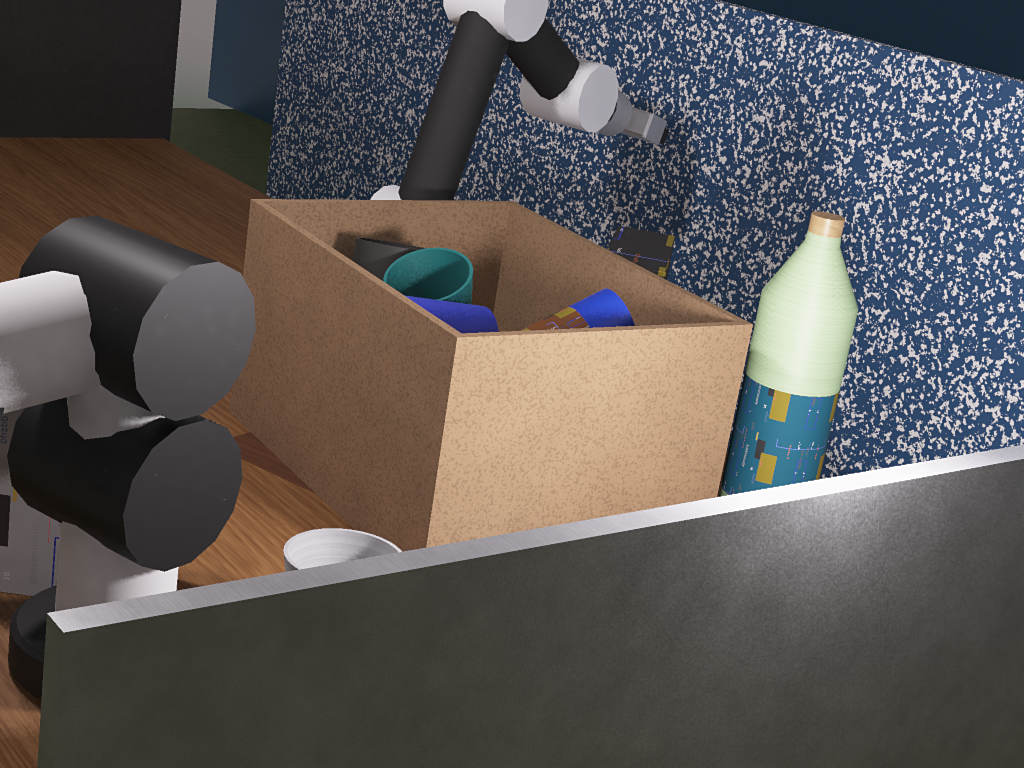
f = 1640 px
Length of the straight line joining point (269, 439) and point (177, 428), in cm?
Approximately 52 cm.
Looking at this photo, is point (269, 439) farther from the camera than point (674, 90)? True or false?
false
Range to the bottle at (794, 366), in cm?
Roughly 147 cm.
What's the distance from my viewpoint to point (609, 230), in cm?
221 cm.
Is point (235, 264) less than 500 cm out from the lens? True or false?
true
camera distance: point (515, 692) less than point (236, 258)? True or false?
true
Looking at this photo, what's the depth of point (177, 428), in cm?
Looks like 105 cm.
